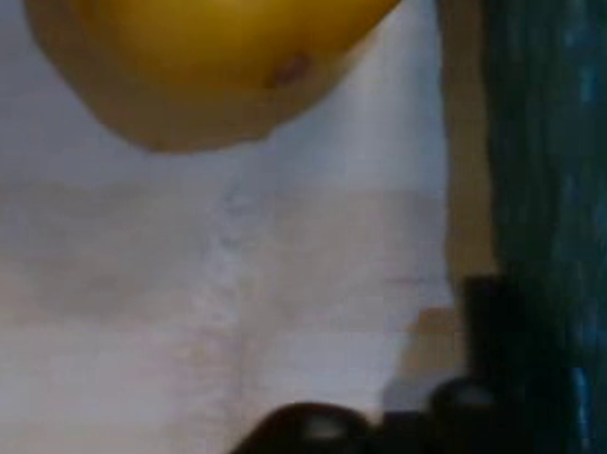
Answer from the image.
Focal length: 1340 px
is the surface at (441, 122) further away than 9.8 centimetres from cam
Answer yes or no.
yes
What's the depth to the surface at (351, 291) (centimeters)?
22.2
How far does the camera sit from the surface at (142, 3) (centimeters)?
18.1
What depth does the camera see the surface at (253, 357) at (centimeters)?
22.0
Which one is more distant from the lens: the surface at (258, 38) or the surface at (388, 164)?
surface at (388, 164)
